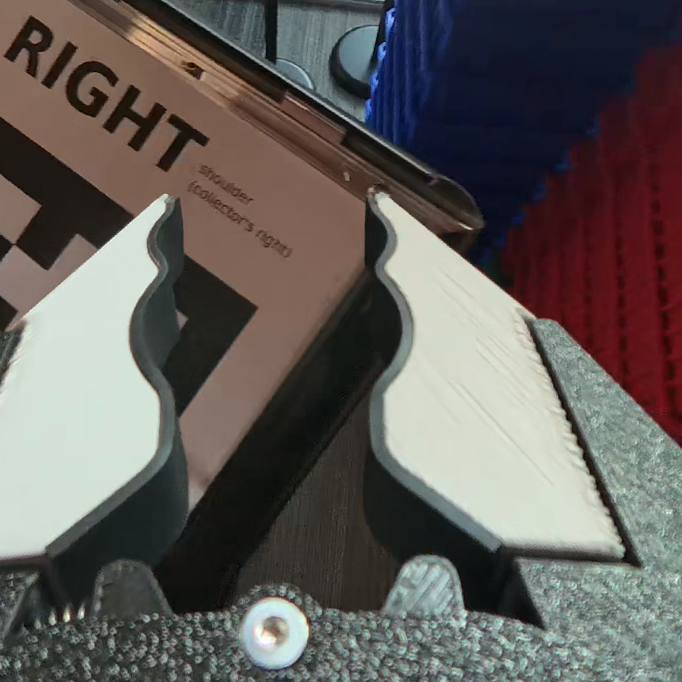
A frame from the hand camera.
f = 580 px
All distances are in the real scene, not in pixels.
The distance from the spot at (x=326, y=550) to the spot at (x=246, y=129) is 1084 mm.
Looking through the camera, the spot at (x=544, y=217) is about 1159 mm away.
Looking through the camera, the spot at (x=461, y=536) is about 70 mm away.
